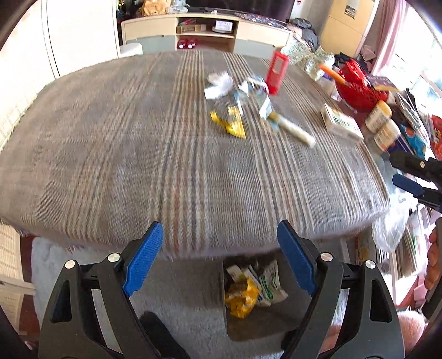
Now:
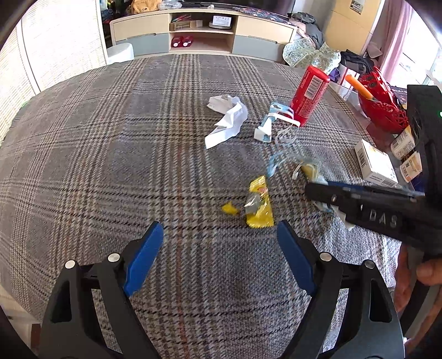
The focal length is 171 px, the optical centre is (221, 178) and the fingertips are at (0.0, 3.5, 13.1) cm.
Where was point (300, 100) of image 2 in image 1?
[270, 75]
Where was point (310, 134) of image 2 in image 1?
[281, 99]
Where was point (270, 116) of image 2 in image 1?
[247, 81]
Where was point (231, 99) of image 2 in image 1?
[222, 73]
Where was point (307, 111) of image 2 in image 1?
[276, 82]
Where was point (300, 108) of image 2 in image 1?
[270, 80]
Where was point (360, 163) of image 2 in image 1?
[324, 120]
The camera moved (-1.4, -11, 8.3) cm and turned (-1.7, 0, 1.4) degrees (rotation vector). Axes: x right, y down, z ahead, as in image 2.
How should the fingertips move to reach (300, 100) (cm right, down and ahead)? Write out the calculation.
In image 1: (270, 75)
Lens distortion: too large to triangulate
Depth ~ 19.5 cm
Right of the camera ~ 10.7 cm
Down from the camera ~ -10.5 cm
Offset = (right, down, depth) - fingertips = (10.7, -10.5, 19.5) - (0.0, 3.5, 13.1) = (10.7, -14.0, 6.4) cm
Between the fingers? no
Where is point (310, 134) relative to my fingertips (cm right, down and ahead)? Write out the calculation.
In image 1: (281, 99)
Lens distortion: too large to triangulate
Depth ~ 22.5 cm
Right of the camera ~ 13.4 cm
Down from the camera ~ -6.6 cm
Offset = (right, down, depth) - fingertips = (13.4, -6.6, 22.5) - (0.0, 3.5, 13.1) = (13.4, -10.1, 9.4) cm
Between the fingers? no
